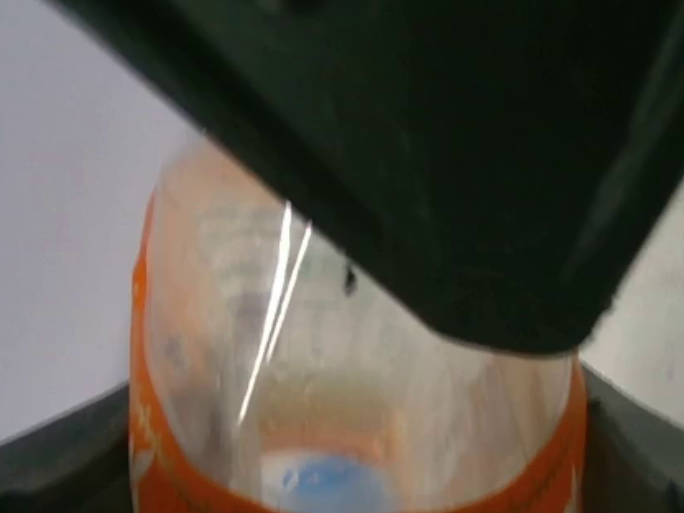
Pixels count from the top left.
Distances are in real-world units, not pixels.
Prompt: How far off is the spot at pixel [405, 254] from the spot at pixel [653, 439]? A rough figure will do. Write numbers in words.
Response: six centimetres

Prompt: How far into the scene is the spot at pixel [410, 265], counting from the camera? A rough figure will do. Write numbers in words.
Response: five centimetres

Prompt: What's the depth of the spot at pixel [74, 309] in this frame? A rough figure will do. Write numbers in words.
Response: sixty-six centimetres

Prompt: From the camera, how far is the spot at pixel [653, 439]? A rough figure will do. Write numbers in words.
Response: nine centimetres

